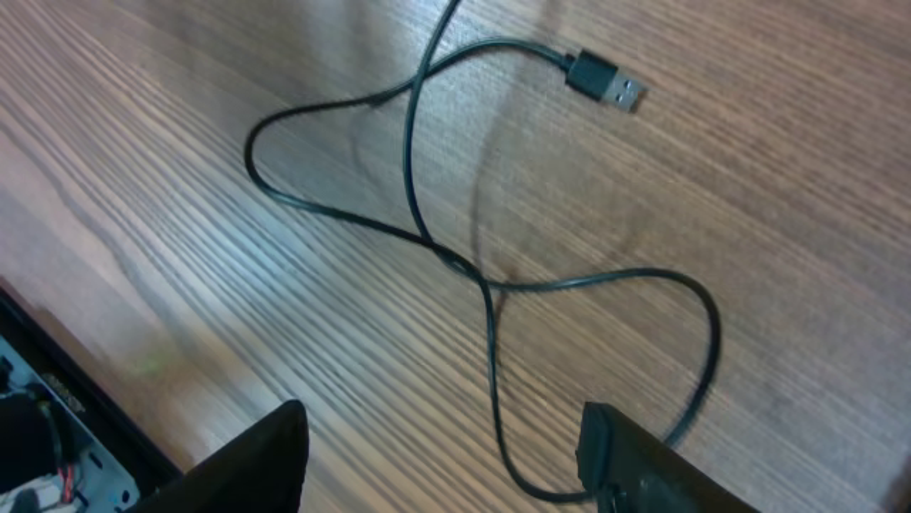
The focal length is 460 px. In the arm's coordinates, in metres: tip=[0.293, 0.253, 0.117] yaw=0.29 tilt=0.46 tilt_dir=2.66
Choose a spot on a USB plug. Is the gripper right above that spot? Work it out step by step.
USB plug: at (595, 77)
Where the gripper would land: (545, 301)
Offset right in the picture ≈ 0.019 m
Offset up in the picture ≈ 0.098 m
Picture right, in the arm's axes = (cos(yaw), sin(yaw)) = (cos(0.29), sin(0.29)) = (0.958, 0.286)
Picture up, in the arm's axes = (-sin(yaw), cos(yaw)) = (-0.286, 0.958)
Move = offset right × picture right + offset up × picture up = 0.019 × (0.958, 0.286) + 0.098 × (-0.286, 0.958) = (-0.010, 0.099) m
Target = tip + move = (0.293, 0.253) + (-0.010, 0.099) = (0.283, 0.352) m
Distance to move = √((-0.010)² + 0.099²) = 0.100 m
Lined up (within 0.02 m)? 0.100 ≥ 0.02, so no
